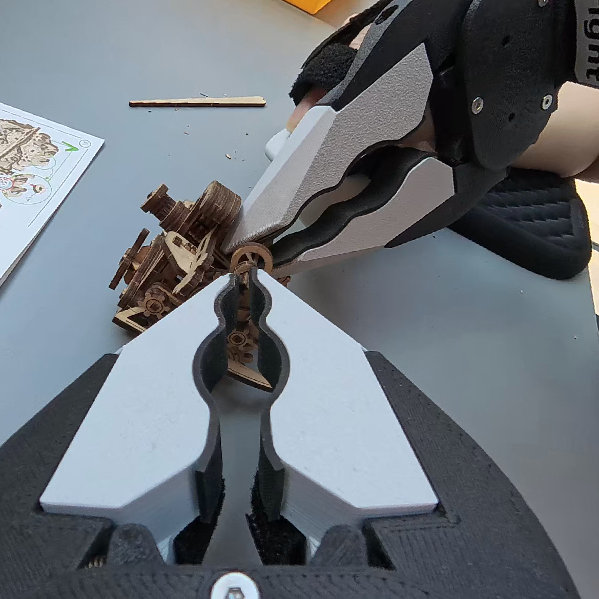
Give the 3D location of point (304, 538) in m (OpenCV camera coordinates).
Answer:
(0.000, 0.093, 0.159)

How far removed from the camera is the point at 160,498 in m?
0.063

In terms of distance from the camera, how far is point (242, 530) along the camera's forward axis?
5.98 inches

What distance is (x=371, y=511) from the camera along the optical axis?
6.5 cm

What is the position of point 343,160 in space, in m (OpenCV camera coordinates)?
(0.014, -0.051, 0.158)

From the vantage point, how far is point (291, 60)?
37.9 centimetres

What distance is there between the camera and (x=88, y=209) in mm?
207

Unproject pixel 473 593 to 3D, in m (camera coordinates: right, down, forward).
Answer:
(0.022, 0.039, 0.056)

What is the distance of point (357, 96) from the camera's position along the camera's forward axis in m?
0.151

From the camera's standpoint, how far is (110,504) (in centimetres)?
6.0

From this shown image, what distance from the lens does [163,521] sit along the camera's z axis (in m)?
0.066

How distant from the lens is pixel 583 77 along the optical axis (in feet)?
0.618
